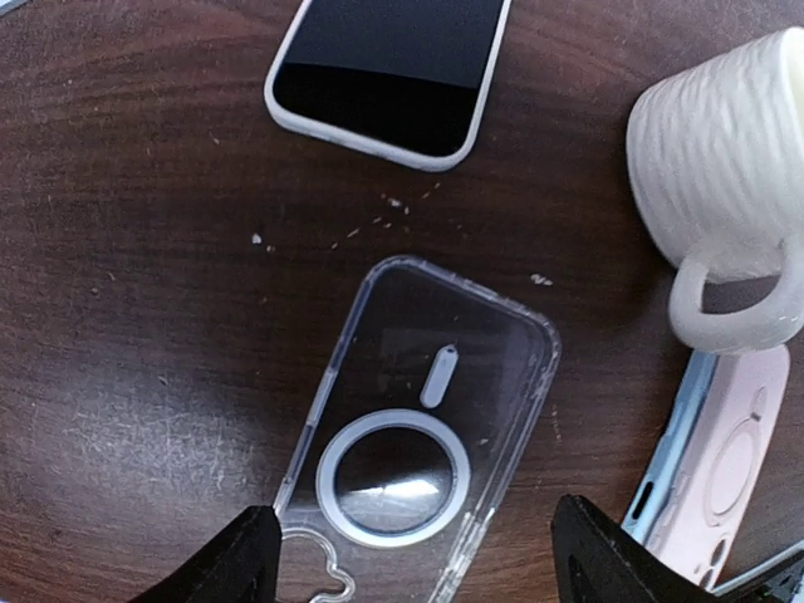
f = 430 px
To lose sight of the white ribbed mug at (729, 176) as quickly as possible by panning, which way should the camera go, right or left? left
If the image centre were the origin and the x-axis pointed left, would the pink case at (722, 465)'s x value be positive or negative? negative
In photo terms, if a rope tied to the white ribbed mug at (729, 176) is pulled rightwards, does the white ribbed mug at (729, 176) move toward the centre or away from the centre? away from the centre
